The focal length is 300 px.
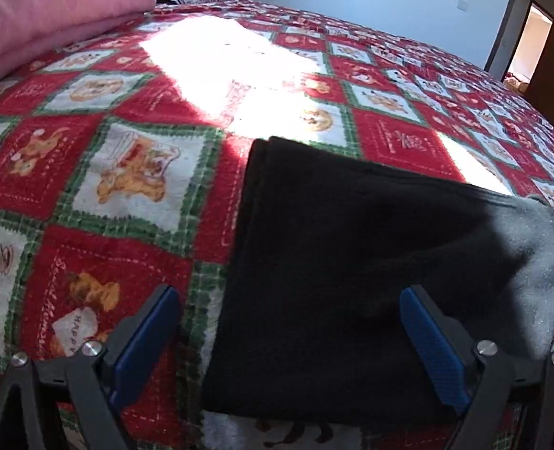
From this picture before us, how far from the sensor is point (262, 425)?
0.336 feet

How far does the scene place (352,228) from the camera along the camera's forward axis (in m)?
0.13

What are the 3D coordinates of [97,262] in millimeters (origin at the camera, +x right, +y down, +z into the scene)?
(-91, 20, 128)

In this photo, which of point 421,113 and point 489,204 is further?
point 421,113

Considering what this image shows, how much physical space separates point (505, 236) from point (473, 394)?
0.498ft

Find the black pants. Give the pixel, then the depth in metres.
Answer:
(335, 263), 0.124 metres

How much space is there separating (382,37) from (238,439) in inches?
44.55

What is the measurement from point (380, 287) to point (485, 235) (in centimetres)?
9.5

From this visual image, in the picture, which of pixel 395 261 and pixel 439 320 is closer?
pixel 439 320

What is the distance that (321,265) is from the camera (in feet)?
0.40

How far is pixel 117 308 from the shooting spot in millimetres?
119

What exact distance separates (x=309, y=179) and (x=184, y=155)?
0.08 metres

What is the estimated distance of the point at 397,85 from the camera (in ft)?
1.24

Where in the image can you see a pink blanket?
(19, 5)

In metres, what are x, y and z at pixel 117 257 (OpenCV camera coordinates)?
(-0.079, 0.017, 0.130)

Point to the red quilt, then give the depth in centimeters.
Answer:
(115,167), 15.7 centimeters

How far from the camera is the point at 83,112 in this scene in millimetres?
185

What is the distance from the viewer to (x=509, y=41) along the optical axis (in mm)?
2598

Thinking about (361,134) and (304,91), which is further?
(304,91)

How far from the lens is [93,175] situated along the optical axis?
0.15 meters
